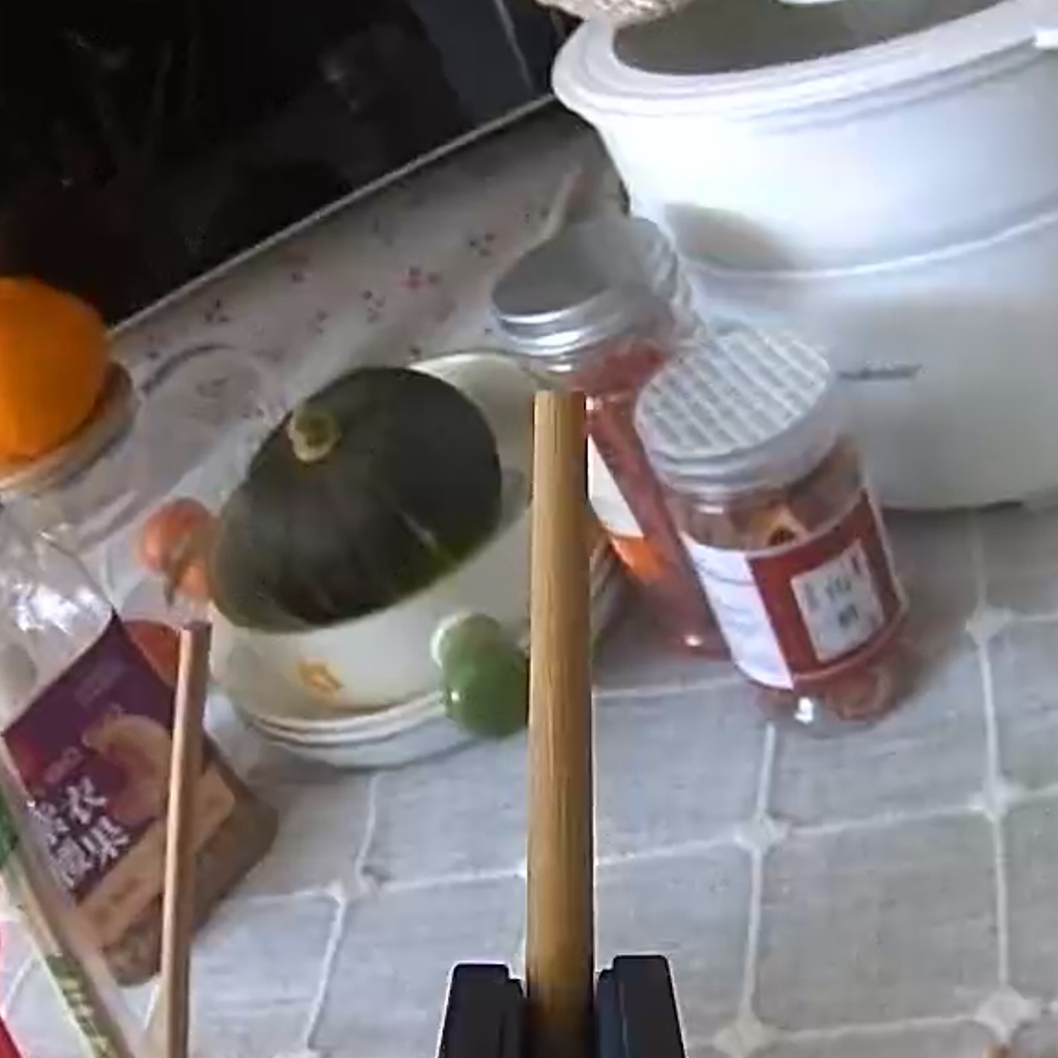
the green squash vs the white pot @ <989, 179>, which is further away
the green squash
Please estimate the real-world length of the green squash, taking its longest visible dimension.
0.119 m
